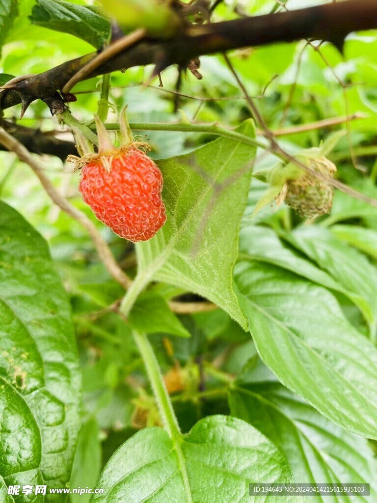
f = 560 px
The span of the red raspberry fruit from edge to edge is 0.016 meters.
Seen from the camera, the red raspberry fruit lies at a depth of 0.092 meters.
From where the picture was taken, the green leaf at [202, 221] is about 0.094 meters away.
